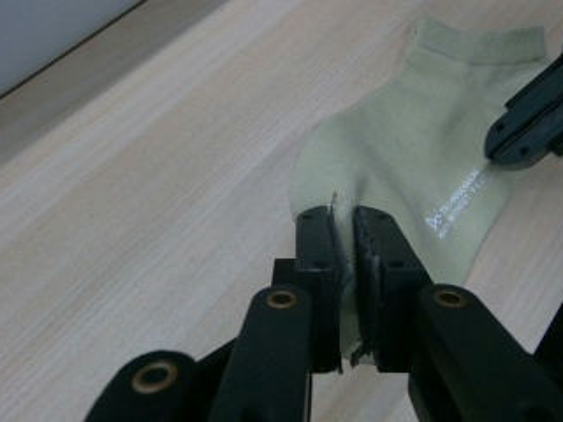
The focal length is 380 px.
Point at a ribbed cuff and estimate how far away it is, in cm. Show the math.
Position in the image: (507, 46)
Endpoints: (416, 38), (544, 49)
Size in the image = √((544 - 416)² + (49 - 38)²) = 128 px
Actual size ≈ 6.8 cm
Distance = focal length × actual size / size in the image = 380 × 6.8 / 128 = 20.2 cm
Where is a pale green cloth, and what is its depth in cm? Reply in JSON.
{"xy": [393, 157], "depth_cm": 16.6}
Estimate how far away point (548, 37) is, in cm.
21.3
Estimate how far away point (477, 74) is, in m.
0.196
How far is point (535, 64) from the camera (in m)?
0.199
